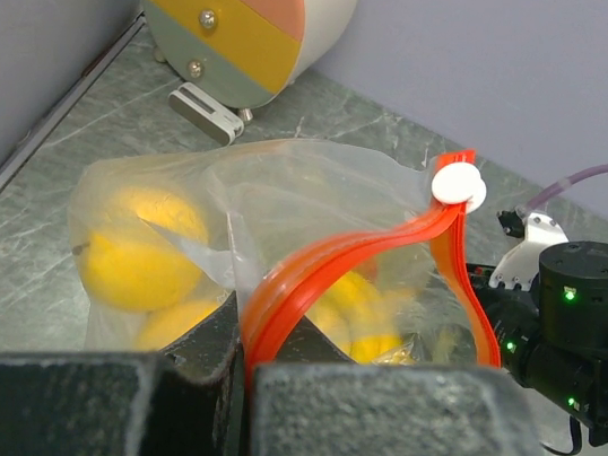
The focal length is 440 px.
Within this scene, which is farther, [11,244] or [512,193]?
[512,193]

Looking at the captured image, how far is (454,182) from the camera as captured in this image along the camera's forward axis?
0.144 m

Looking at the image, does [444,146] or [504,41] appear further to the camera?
[444,146]

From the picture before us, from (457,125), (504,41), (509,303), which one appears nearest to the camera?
(509,303)

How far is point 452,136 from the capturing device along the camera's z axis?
2.667 feet

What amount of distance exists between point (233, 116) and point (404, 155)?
301 millimetres

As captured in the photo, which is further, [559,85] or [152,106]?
[559,85]

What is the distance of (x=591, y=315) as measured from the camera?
0.947 feet

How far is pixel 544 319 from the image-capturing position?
0.316 m

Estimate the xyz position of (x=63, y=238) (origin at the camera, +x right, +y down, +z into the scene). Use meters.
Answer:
(-0.256, 0.011, 0.459)

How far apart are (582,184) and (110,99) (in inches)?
32.23

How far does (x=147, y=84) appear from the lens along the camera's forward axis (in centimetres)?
60.7

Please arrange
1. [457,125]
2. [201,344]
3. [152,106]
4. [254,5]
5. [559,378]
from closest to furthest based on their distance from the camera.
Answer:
1. [201,344]
2. [559,378]
3. [254,5]
4. [152,106]
5. [457,125]

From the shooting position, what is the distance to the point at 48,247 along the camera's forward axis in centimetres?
44.9

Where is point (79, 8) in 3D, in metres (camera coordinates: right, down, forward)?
(-0.272, -0.266, 0.519)

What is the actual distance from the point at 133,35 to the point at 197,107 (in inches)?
7.02

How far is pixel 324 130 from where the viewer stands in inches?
27.54

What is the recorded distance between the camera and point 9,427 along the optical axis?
3.0 centimetres

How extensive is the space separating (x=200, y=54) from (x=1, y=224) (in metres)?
0.311

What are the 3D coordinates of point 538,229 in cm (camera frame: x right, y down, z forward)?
(20.0, 0.1, 38.5)

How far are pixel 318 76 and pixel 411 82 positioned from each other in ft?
0.517

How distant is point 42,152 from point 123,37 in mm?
249

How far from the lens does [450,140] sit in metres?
0.815
